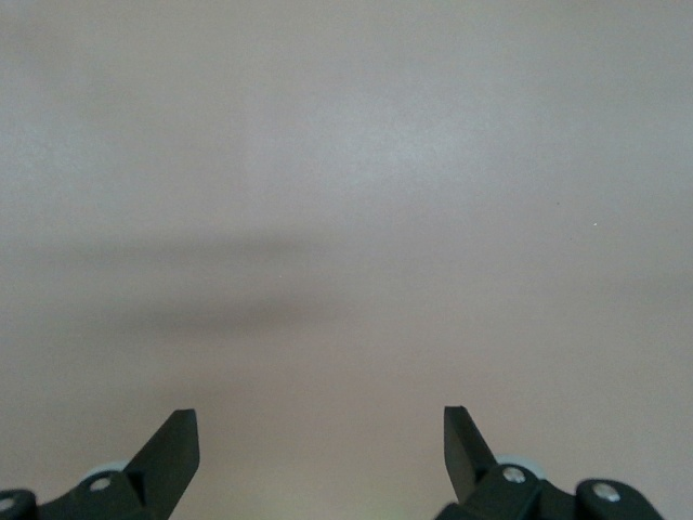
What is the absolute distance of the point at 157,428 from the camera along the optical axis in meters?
0.635

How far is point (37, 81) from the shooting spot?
539 mm

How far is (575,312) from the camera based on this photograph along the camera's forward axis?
24.89 inches

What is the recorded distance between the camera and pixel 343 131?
56.8cm

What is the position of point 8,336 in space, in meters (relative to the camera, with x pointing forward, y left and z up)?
(0.599, 0.493, -0.108)

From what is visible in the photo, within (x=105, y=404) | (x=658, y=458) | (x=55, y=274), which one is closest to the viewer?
(x=55, y=274)

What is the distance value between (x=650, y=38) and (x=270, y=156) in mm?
539

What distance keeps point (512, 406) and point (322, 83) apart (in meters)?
0.560

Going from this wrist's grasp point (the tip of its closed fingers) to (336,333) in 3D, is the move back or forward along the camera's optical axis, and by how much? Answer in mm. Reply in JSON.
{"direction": "forward", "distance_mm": 458}

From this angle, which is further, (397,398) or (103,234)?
(397,398)

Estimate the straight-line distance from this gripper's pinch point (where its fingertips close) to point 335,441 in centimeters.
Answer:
53.9

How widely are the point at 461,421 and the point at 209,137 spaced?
0.530 metres

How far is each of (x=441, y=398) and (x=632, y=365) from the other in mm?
307

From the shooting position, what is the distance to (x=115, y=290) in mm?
595

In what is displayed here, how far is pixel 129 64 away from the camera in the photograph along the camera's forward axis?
540 mm

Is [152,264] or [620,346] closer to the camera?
[152,264]

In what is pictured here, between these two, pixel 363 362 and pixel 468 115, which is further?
pixel 363 362

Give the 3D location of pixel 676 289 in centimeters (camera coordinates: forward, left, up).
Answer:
(63.2, -49.8, -4.3)

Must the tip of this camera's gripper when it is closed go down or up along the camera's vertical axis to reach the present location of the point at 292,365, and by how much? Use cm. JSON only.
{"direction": "down", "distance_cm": 9.6}

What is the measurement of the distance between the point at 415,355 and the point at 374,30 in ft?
1.505

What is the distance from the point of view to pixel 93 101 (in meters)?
0.547

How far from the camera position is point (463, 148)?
1.902 ft

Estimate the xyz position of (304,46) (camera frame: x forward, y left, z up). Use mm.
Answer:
(546, 58, 282)

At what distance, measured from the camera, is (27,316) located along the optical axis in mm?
596

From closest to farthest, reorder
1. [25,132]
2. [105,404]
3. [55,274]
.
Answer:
[25,132]
[55,274]
[105,404]

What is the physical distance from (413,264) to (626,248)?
1.050 ft

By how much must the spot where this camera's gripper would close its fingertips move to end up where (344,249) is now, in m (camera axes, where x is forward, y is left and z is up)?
(0.435, -0.005, 0.077)
